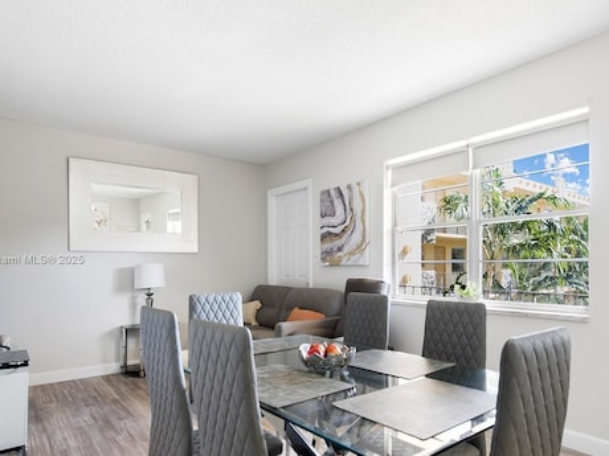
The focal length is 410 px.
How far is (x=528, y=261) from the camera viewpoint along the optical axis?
2.91m

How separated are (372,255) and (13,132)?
148 inches

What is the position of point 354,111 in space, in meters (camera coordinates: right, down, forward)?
(0.48, -1.08, 3.91)

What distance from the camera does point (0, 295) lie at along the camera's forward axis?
4.22 m

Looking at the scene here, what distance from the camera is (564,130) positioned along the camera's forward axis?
2744 millimetres

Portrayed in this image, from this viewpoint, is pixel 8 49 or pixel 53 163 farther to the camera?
pixel 53 163

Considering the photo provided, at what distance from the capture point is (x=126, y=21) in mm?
2583

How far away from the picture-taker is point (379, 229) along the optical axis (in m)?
4.06

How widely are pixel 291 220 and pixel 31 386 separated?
3.35m

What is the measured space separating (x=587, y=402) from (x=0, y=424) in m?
3.65

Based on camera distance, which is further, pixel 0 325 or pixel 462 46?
pixel 0 325

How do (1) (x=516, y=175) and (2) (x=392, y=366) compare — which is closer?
(2) (x=392, y=366)

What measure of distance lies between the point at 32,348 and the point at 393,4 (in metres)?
4.50

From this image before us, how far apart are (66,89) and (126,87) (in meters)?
0.50

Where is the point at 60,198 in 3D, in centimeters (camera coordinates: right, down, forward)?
(-253, -28, 457)

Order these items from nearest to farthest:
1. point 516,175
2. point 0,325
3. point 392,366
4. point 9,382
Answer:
point 392,366
point 9,382
point 516,175
point 0,325

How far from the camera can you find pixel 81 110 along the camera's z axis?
405cm

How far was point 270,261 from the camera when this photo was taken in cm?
586

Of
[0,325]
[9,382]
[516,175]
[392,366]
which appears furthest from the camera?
[0,325]

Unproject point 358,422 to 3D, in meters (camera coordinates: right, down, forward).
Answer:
(0.17, 0.60, 1.21)

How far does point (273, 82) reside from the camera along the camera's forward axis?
3.35m

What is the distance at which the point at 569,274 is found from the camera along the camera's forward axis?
8.76ft

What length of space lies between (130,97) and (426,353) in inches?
125
